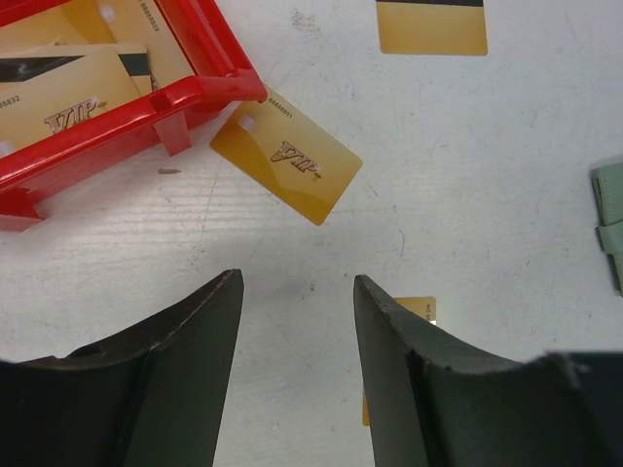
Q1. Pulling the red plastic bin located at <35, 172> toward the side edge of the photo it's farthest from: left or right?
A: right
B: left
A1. A

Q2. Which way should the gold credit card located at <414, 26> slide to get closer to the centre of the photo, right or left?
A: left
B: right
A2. A

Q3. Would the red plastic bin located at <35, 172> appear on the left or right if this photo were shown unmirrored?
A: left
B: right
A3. A

